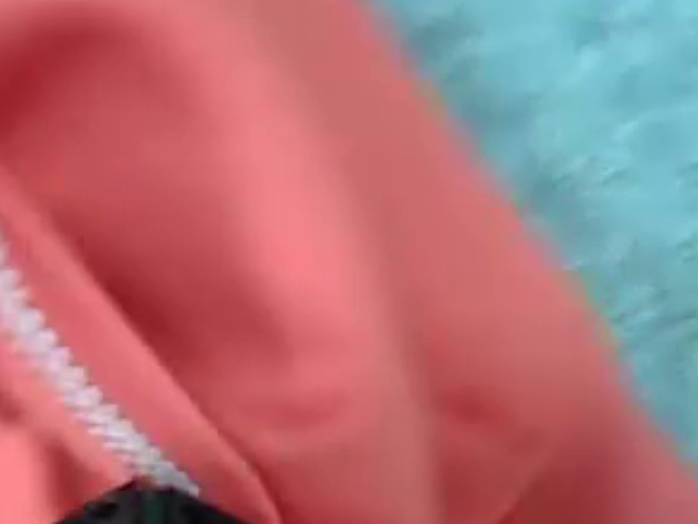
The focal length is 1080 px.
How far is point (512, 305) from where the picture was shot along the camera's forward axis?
144 mm

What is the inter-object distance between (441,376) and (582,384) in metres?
0.020

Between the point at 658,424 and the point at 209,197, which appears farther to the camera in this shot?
the point at 658,424

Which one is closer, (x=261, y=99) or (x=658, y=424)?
(x=261, y=99)

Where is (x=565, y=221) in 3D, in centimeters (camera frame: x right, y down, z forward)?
(2.9, -0.5, 15.2)

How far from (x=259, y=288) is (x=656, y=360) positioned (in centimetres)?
6.1

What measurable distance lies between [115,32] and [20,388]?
0.046 metres

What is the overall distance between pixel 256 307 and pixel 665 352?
6.2 cm

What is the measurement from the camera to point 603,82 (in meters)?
0.146

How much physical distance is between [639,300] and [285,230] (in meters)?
0.055

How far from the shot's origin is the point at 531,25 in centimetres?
14.3

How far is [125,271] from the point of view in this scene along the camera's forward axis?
5.30 inches

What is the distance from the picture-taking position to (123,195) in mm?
132

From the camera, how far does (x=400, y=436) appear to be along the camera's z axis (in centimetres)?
13.8

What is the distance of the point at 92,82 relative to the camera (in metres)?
0.128

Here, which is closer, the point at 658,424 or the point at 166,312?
the point at 166,312

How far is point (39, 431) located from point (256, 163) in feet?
0.146

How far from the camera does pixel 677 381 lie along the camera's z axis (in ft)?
0.528

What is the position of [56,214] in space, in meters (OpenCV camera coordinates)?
(-0.036, -0.006, 0.133)

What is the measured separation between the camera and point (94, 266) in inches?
5.30

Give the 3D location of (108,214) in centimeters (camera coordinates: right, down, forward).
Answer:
(-3.0, -0.6, 13.3)
